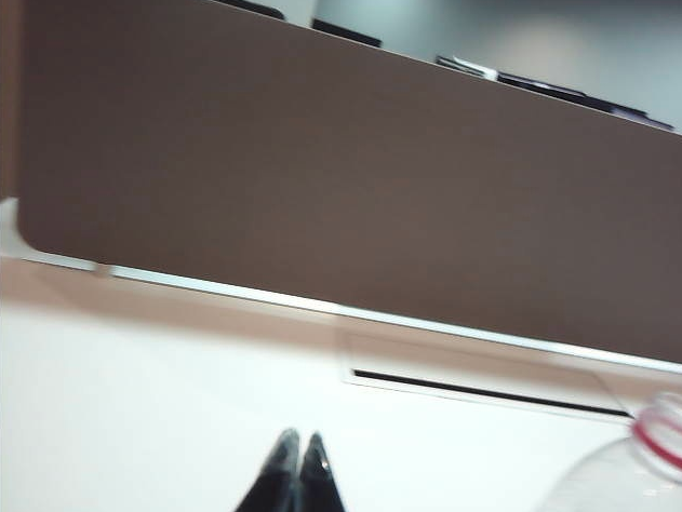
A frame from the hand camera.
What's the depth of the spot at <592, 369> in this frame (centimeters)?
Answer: approx. 72.8 cm
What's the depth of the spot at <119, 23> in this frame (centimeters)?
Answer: approx. 51.5 cm
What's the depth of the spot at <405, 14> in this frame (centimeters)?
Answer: approx. 258.8 cm
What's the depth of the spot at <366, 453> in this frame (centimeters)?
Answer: approx. 45.7 cm
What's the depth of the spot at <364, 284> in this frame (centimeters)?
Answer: approx. 67.0 cm
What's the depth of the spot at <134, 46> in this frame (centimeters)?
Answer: approx. 52.5 cm
